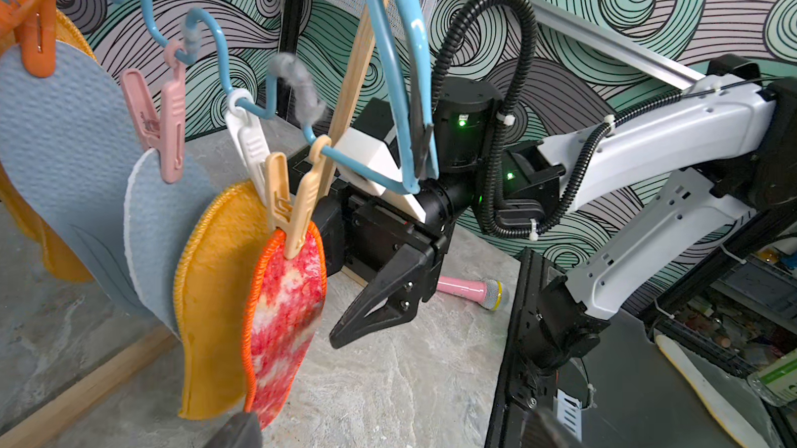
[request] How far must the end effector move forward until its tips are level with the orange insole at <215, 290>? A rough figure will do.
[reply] Around 12 cm
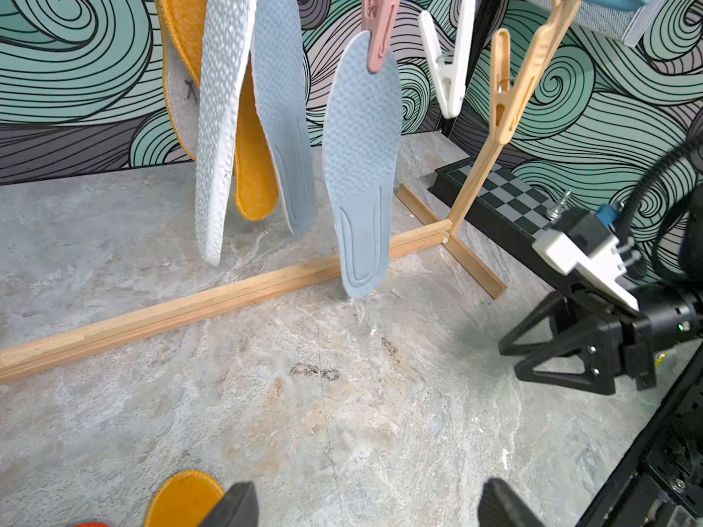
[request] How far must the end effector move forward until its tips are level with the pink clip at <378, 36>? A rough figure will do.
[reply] Around 22 cm
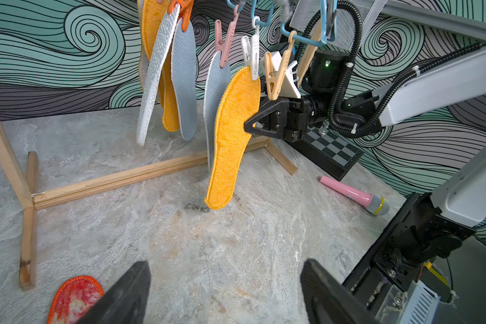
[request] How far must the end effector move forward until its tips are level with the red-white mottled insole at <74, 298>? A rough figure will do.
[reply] Around 10 cm
